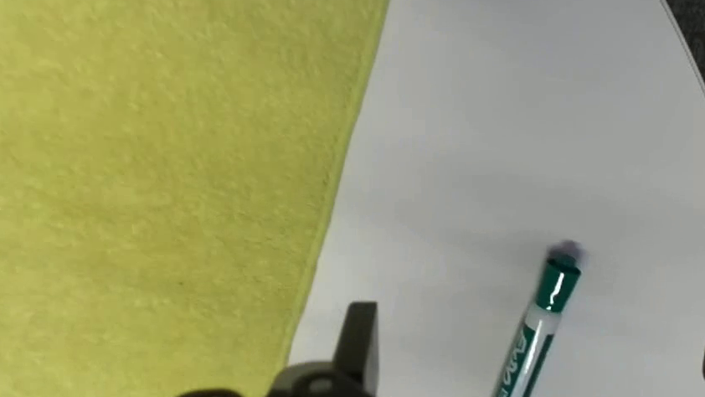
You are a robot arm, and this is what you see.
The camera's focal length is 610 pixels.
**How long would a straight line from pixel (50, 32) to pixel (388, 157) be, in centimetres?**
15.4 cm

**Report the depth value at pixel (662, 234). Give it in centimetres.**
29.8 cm

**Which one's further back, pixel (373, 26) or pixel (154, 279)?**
pixel (154, 279)

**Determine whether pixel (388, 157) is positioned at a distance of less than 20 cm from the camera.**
nope

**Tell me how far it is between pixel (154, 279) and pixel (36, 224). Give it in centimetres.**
5.9 cm

